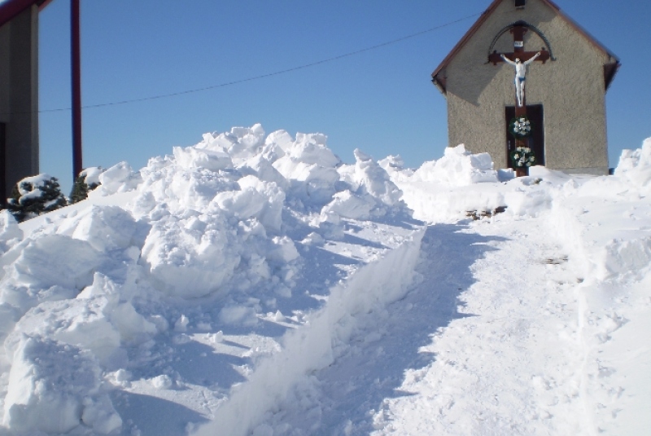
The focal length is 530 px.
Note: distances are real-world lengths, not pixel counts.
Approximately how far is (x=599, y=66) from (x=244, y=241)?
12133 millimetres

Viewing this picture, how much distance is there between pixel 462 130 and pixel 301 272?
10.4 meters

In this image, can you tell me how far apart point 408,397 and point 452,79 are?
11.6 metres

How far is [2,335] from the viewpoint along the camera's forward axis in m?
2.89

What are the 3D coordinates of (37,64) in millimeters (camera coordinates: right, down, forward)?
(-6825, -3619, 12445)

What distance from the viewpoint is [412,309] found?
481cm

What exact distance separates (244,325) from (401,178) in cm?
887

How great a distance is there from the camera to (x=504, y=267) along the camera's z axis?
18.4 ft

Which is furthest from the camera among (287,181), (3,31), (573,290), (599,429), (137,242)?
(3,31)

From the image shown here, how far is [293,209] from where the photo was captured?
17.7ft

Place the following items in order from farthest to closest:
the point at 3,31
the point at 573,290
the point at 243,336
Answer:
1. the point at 3,31
2. the point at 573,290
3. the point at 243,336

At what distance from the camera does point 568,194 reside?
7762 millimetres

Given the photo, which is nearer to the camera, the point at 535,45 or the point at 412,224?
the point at 412,224

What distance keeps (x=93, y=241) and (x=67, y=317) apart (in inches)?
35.7

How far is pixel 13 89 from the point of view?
40.1ft

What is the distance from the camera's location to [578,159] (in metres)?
13.2

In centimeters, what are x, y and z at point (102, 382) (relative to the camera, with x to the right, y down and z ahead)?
(-109, 80, 257)

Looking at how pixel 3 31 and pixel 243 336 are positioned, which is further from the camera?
pixel 3 31

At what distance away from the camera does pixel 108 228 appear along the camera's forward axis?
3709 millimetres

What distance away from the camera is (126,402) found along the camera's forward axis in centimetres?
256

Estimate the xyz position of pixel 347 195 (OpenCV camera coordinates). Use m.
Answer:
(0.23, -0.24, 5.64)

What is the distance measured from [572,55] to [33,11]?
42.7 feet

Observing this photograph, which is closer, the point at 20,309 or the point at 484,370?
the point at 20,309
